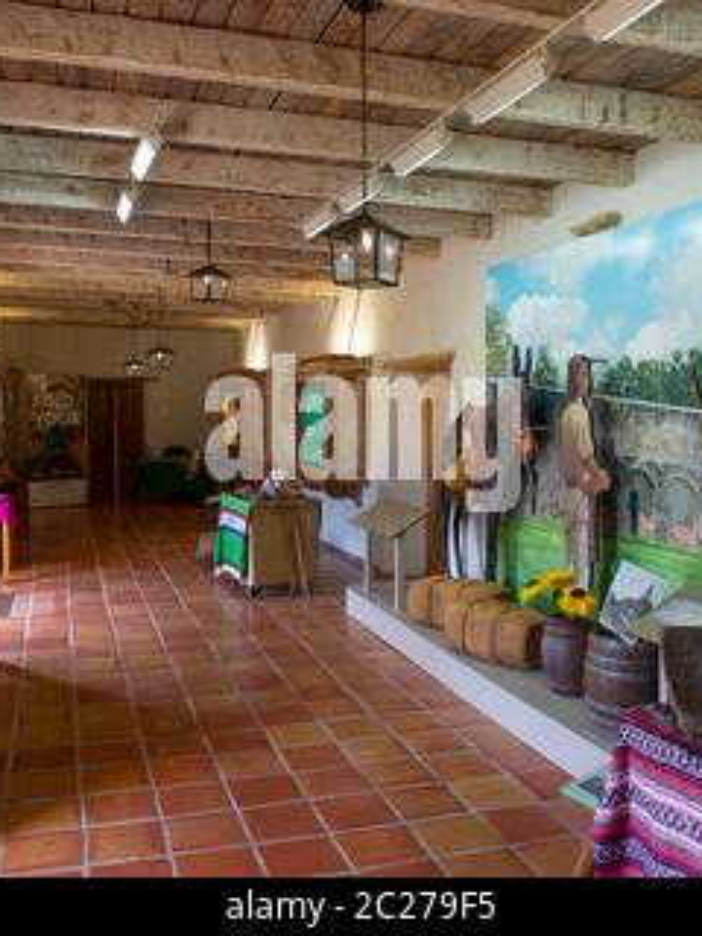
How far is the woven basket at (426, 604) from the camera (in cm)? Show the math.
Edge pixels: (427, 575), (426, 626)
True span ~ 33.9 cm
Span in pixels = sqrt((427 - 426)**2 + (626 - 575)**2) = 51 px
Focal length ~ 870 px
Distance from the camera = focal length * true span / span in pixels = 870 * 33.9 / 51 = 578.3 cm
